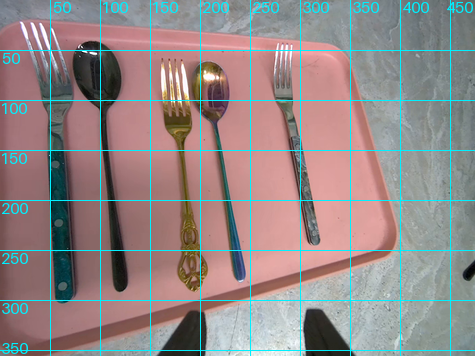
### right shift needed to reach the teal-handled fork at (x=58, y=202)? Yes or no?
no

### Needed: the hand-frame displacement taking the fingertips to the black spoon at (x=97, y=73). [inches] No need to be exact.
6 inches to the left, 3 inches up and 7 inches forward to get there.

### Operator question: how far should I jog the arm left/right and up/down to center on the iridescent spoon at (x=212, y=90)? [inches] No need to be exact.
Move 2 inches to the left and 3 inches up.

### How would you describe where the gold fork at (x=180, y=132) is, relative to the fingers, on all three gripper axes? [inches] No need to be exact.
Move 3 inches to the left, 1 inch up and 7 inches forward.

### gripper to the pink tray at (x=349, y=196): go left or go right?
I'm going with right.

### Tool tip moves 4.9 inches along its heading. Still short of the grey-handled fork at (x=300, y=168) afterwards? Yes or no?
yes

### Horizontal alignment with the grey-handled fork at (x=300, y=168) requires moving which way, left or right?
Right, that's it.

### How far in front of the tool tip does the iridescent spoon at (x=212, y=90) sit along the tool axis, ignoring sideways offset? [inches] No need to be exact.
About 7 inches.

